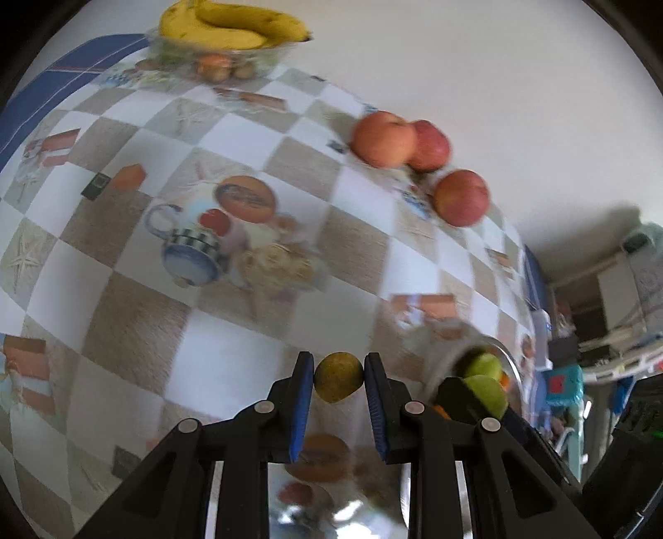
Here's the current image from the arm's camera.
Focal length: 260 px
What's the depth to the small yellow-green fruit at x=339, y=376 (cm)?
approximately 12 cm
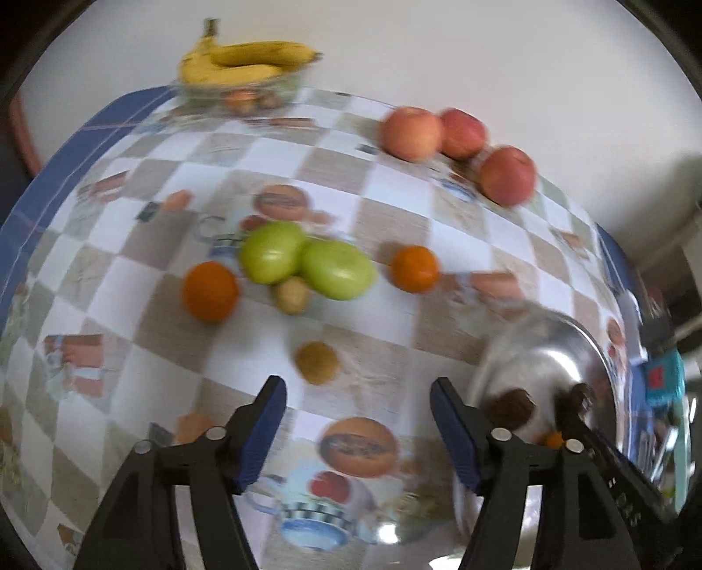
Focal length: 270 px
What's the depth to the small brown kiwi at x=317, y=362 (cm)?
approximately 15 cm
